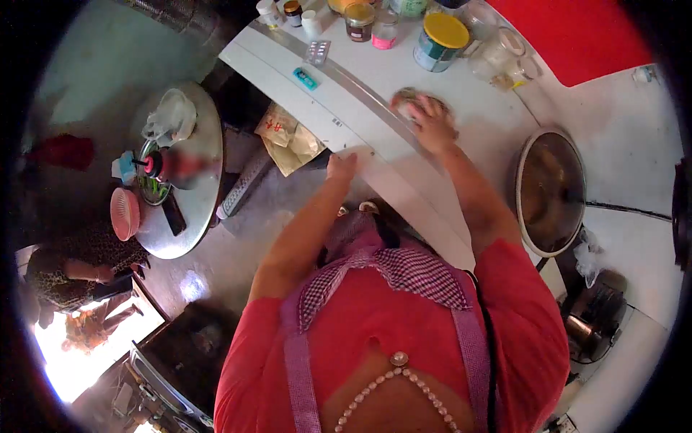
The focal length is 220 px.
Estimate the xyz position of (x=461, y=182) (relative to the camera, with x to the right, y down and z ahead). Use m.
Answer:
(0.216, -0.057, 0.386)

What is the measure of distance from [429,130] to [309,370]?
48.4cm

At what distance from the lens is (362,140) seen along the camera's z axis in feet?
1.649

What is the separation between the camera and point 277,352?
17.9 centimetres

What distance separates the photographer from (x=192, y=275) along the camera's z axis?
125.4 centimetres

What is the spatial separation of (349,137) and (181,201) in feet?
2.085

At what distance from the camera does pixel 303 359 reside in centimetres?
17.0

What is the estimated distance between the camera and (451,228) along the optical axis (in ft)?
1.630

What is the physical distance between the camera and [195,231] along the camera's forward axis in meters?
0.664

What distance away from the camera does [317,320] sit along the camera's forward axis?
7.95 inches

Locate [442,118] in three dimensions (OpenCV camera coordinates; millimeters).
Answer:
(211, -211, 438)

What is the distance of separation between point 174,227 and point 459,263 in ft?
3.112

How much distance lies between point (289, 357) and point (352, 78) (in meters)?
0.563

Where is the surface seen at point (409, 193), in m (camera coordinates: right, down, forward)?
(0.140, -0.044, 0.508)

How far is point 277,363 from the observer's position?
0.554 feet

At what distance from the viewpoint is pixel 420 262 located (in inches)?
9.37
